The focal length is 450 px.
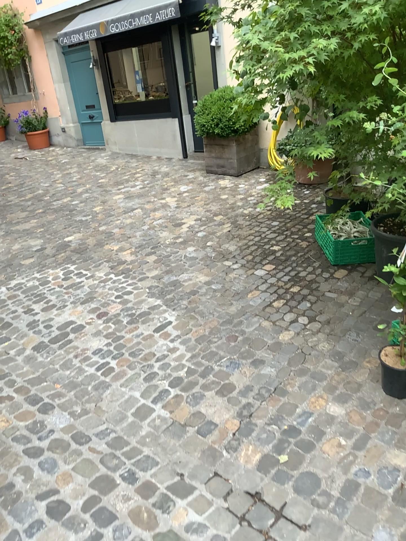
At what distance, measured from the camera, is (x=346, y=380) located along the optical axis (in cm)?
233

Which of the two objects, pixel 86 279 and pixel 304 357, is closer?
pixel 304 357

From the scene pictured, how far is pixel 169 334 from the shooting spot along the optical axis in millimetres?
2871

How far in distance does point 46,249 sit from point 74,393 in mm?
2345

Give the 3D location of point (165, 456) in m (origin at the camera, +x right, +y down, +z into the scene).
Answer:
(-0.16, 0.85, 1.99)

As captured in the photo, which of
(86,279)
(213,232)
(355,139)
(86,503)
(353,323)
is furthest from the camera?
(213,232)

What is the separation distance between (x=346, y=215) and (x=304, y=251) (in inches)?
18.6

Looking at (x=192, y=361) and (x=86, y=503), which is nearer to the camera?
(x=86, y=503)

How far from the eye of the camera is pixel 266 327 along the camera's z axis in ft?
9.32

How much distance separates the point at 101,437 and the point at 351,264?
227cm

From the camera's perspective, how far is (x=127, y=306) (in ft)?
10.7

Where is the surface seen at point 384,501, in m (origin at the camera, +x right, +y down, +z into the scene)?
(0.69, 0.90, 1.71)

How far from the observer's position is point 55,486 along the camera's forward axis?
1.86 m

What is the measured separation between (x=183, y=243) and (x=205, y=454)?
2.52 meters

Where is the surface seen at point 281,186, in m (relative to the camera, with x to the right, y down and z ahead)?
(0.37, -0.37, 2.13)

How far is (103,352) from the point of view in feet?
9.03

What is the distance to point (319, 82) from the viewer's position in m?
2.36

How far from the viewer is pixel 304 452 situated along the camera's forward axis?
194 centimetres

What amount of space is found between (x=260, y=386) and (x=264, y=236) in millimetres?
2093

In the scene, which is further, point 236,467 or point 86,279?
point 86,279

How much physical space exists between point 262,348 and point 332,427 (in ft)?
2.24

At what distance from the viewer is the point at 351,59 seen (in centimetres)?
216

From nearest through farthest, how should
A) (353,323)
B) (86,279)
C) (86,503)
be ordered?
(86,503)
(353,323)
(86,279)
